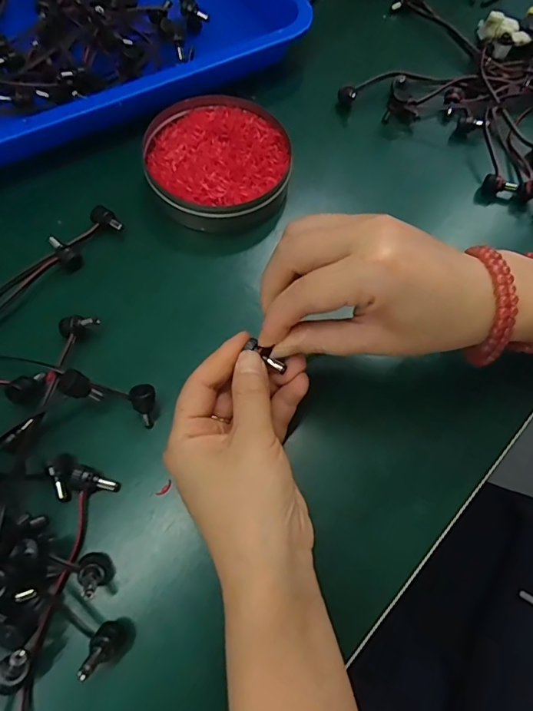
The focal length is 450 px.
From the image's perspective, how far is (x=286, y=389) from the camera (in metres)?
0.229

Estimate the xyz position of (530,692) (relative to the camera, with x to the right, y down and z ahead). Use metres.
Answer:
(0.154, 0.197, 0.265)

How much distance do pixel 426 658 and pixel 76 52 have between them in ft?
1.646

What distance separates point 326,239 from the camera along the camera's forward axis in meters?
0.197

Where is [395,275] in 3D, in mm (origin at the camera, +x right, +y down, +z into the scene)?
(51, -32, 178)

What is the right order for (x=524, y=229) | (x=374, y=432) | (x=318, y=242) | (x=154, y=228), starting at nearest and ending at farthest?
(x=318, y=242)
(x=374, y=432)
(x=154, y=228)
(x=524, y=229)

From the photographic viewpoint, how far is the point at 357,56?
1.565 feet

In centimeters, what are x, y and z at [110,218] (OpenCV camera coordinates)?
(-10.3, -9.0, 29.9)

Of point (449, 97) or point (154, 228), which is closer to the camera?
point (154, 228)

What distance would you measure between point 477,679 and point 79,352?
312mm

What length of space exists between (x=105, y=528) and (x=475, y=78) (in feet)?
1.395

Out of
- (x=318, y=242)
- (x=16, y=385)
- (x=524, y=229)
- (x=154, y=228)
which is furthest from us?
(x=524, y=229)

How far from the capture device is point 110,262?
29.3 cm

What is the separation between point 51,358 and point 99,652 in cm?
15.6

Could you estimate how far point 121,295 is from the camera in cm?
28.7

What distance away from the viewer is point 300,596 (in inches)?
7.43

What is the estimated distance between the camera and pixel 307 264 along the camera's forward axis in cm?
19.6

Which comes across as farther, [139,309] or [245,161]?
[245,161]

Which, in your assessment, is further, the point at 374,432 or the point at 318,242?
the point at 374,432

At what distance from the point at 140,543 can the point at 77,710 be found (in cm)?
7.1

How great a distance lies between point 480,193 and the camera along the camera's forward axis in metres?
0.336

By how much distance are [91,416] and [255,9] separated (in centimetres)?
37.4

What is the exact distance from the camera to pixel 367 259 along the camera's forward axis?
17.9 centimetres
